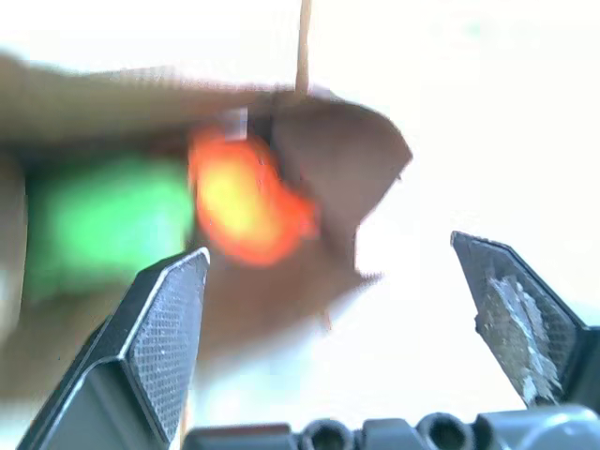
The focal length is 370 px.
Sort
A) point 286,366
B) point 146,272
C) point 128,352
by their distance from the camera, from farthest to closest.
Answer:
1. point 286,366
2. point 146,272
3. point 128,352

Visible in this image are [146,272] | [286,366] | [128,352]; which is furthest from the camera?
[286,366]

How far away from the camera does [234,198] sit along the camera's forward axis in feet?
0.662

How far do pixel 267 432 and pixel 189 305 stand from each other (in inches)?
1.58

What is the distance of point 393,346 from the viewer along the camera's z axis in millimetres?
197

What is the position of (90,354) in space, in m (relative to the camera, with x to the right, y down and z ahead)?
(-0.034, 0.022, 0.061)

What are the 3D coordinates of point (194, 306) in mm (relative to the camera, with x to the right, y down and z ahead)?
(-26, 21, 95)

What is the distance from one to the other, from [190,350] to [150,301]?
0.85 inches

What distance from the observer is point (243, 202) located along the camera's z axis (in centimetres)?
20.2

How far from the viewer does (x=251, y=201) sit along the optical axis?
203 millimetres

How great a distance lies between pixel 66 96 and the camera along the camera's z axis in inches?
5.44

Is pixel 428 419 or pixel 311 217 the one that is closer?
pixel 428 419

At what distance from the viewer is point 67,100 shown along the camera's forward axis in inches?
5.62

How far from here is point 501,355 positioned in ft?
0.275

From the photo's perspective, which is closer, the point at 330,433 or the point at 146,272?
the point at 330,433

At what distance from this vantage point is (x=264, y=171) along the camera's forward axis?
0.688 feet

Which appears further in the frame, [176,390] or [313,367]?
[313,367]

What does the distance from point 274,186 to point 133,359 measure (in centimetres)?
15.3

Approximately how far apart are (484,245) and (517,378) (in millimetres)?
31

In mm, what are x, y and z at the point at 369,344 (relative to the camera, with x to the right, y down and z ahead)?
(40, 64, 197)

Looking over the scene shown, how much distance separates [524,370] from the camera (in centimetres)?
7.6

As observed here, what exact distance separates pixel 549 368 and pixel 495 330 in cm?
1.7

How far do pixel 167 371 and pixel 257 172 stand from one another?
14.8cm
